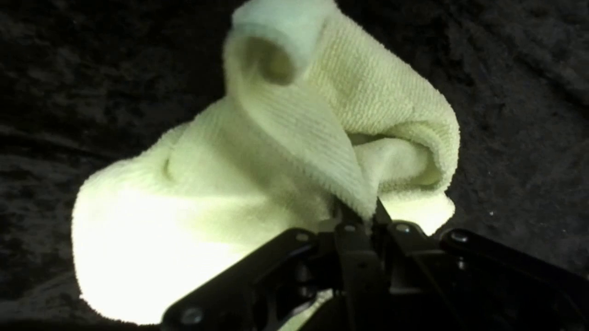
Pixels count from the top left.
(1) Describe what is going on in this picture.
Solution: A black robotic gripper at the bottom of the view is pinching a pale yellow-green cloth. The cloth has loose folds and part of it is very brightly lit. Behind it is a dark, mottled surface.
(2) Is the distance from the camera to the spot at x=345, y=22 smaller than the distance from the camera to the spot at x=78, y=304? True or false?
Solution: true
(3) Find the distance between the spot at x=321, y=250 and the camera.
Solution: 12.2 cm
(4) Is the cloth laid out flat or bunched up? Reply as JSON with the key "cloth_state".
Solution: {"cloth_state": "bunched up"}
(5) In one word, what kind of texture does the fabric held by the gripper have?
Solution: Ribbed
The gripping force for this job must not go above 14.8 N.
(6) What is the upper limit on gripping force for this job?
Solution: 14.8 N
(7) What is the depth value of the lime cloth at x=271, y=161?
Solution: 14.8 cm
